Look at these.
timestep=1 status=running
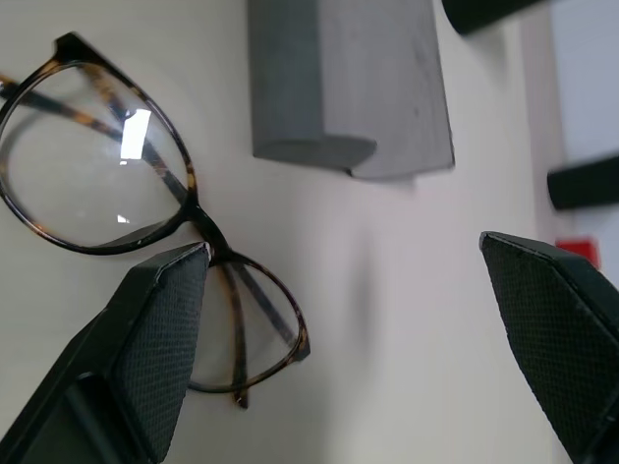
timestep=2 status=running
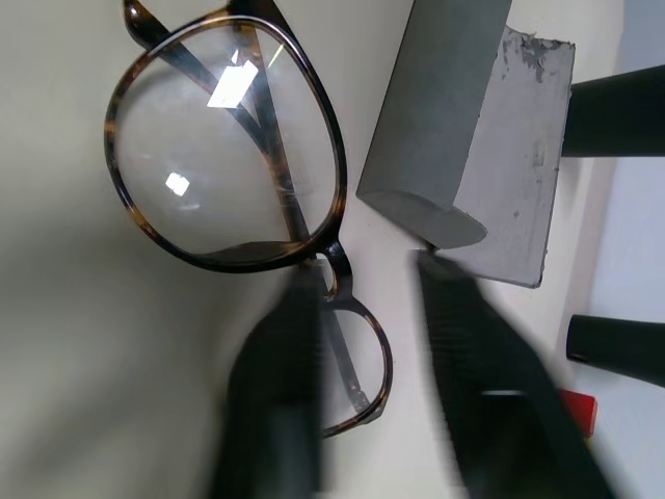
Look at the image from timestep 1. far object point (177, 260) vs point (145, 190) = Point (145, 190)
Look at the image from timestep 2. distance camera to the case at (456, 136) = 5.2 inches
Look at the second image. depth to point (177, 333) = 3.6 inches
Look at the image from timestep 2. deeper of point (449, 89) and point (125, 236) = Point (449, 89)
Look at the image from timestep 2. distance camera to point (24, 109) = 2.7 inches
